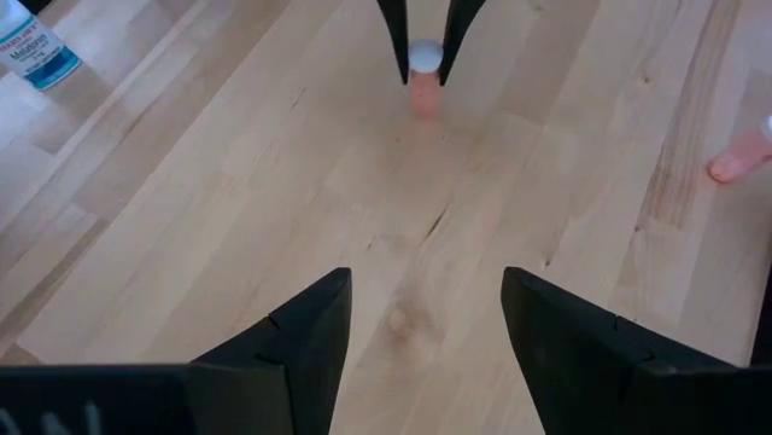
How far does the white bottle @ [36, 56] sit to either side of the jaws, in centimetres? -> Left: 33.3 cm.
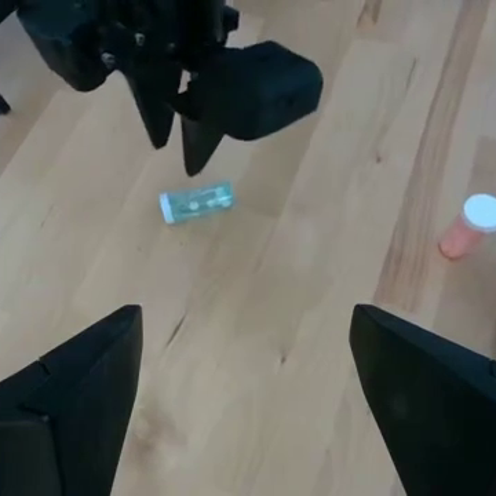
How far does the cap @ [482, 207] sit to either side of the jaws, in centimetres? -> Right: 18.2 cm.
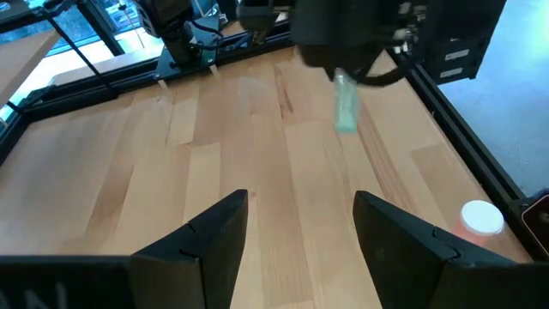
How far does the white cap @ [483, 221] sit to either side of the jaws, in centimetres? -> Right: 14.2 cm.
